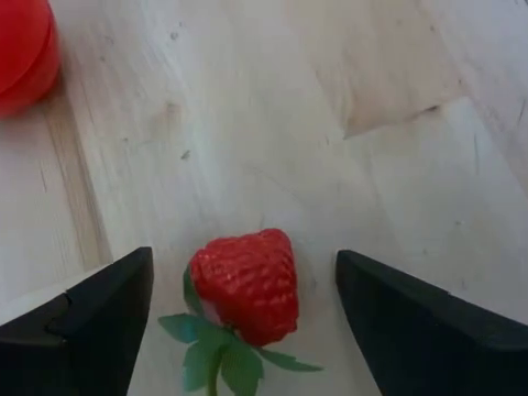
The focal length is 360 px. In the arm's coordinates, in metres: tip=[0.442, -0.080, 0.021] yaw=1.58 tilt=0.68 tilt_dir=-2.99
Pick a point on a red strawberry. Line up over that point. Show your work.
Red strawberry: at (243, 287)
Spot straight below the gripper: (246, 263)
Error right in the image ≈ 0.000 m
Error up in the image ≈ -0.009 m
Image right, in the arm's axes = (cos(yaw), sin(yaw)) = (cos(1.58), sin(1.58)) = (-0.009, 1.000)
Image up, in the arm's axes = (-sin(yaw), cos(yaw)) = (-1.000, -0.009)
Move = error right × image right + error up × image up = 0.000 × (-0.009, 1.000) + (-0.009) × (-1.000, -0.009) = (0.009, 0.000) m
New position = tip + move = (0.442, -0.080) + (0.009, 0.000) = (0.451, -0.080) m
Length of the move = √(0.009² + 0.000²) = 0.009 m
Lined up before the move (within 0.02 m)? 0.009 < 0.02, so yes
